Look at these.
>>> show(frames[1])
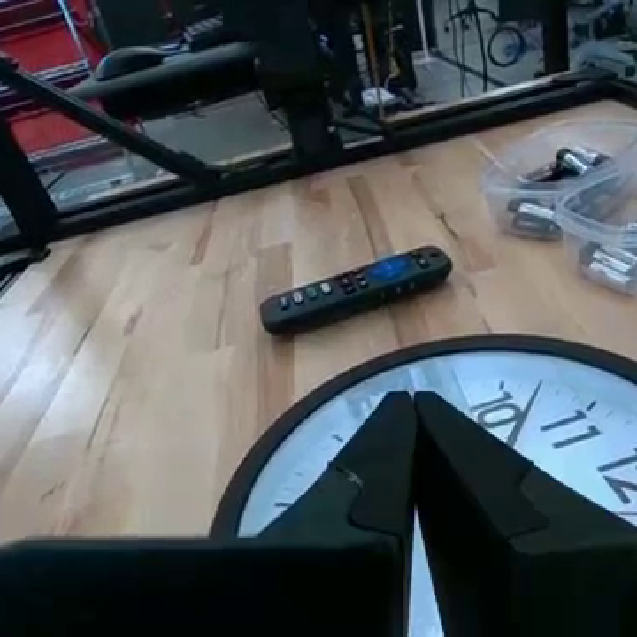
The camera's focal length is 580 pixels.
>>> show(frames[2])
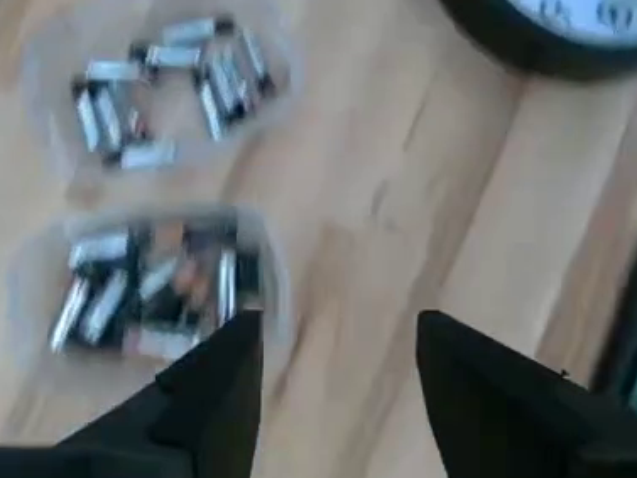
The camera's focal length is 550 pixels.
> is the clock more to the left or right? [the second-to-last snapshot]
right
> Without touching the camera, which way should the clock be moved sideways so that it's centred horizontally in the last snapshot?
left
